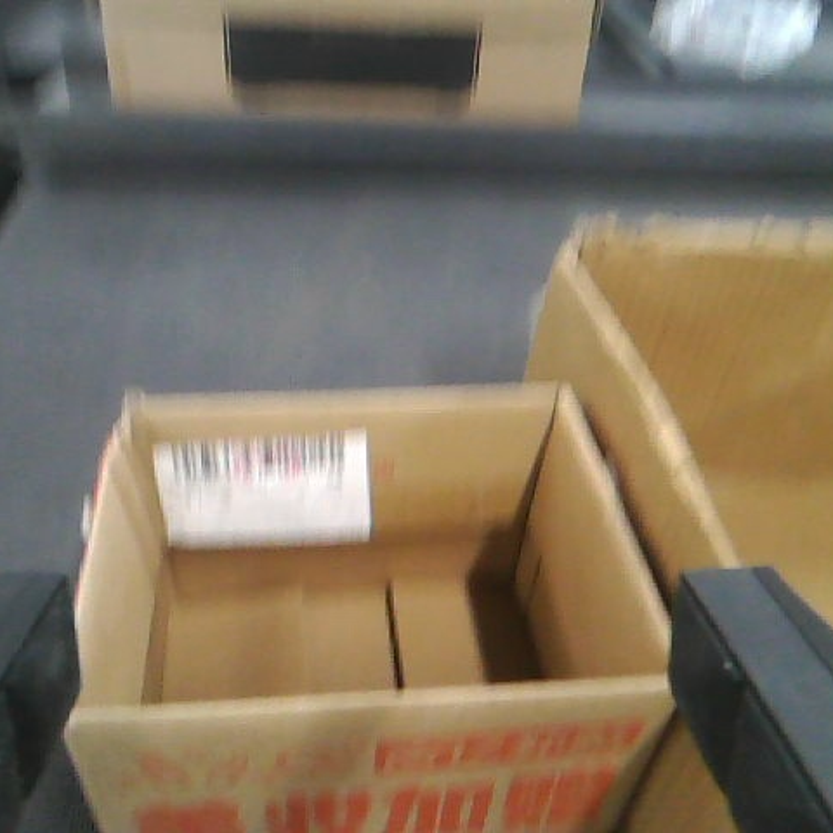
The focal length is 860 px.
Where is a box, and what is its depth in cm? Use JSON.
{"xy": [406, 59], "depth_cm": 79.2}
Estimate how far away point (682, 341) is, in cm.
49.6
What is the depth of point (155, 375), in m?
0.634
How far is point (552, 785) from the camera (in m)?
0.295
